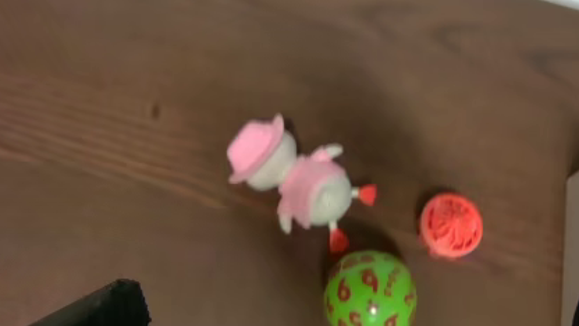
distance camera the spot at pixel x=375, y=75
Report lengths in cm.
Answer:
Approximately 45.5 centimeters.
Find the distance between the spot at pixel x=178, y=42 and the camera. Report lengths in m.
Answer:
I'd estimate 0.466 meters.
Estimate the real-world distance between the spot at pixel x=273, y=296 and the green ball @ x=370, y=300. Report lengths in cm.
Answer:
roughly 9.2 centimeters
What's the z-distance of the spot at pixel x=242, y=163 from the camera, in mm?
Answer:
362 millimeters, roughly.
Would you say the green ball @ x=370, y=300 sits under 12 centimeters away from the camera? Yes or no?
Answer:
No
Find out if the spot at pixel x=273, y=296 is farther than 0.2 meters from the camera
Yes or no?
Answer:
Yes
